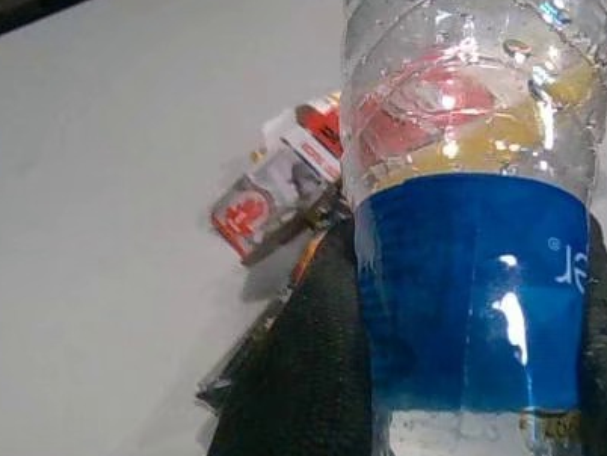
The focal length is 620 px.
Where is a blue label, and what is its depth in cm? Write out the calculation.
Pixel: (473, 264)
Edges: (471, 174), (471, 409)
Size in the image = 409 − 174 = 235 px
Real size ≈ 2.5 cm
Distance from the camera = focal length × real size ÷ size in the image = 620 × 2.5 ÷ 235 = 6.6 cm
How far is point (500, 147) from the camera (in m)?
0.073
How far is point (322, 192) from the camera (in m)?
0.278
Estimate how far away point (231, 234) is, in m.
0.306
